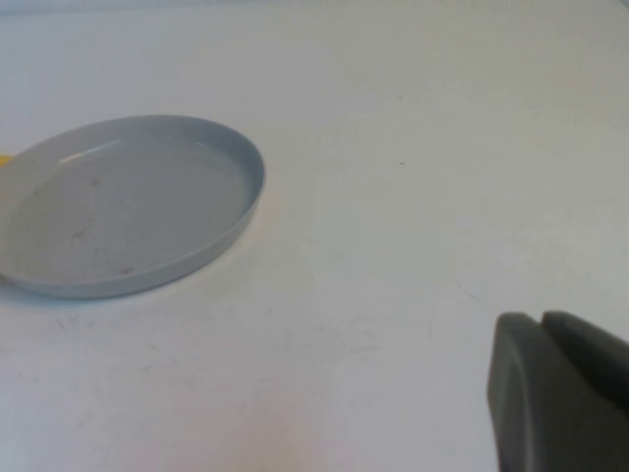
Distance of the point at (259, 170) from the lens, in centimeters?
40
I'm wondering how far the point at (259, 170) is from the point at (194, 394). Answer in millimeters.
173
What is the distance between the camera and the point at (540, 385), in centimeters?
9
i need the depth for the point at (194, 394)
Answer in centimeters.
28
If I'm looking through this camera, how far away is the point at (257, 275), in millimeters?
342
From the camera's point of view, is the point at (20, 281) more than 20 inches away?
No
